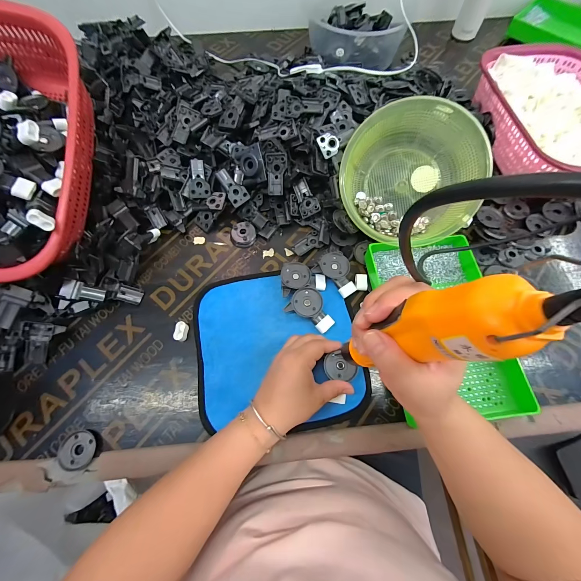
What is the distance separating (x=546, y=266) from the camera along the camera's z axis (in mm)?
412

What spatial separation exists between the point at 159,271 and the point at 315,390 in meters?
0.299

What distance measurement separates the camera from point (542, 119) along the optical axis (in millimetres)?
457

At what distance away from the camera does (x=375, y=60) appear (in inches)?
22.86

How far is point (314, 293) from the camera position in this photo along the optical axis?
1.229 ft

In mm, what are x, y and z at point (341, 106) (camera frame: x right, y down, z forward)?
(80, -288, 418)

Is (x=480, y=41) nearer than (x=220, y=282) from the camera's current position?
No

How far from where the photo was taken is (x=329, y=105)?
40.9 cm

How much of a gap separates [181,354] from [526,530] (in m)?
0.380

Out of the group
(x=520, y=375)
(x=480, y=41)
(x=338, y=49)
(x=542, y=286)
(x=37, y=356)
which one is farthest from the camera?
(x=480, y=41)

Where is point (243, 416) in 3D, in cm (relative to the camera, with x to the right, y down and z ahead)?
(-5.1, 13.6, 28.8)

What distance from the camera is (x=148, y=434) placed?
33.5cm

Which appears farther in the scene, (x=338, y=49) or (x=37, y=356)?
(x=338, y=49)

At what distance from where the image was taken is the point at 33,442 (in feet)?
1.084

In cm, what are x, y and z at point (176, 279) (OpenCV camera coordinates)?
(-17.6, -1.6, 41.2)

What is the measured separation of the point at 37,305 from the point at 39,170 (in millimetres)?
177

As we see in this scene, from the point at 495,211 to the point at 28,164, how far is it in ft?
2.218

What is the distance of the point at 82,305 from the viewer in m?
0.384

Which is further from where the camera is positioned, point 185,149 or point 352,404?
point 185,149

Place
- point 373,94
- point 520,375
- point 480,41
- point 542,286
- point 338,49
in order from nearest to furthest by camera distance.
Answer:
point 520,375 → point 542,286 → point 373,94 → point 338,49 → point 480,41

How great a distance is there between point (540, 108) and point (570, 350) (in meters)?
0.410

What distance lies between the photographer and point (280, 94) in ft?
1.387

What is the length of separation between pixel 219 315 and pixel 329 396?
187 millimetres
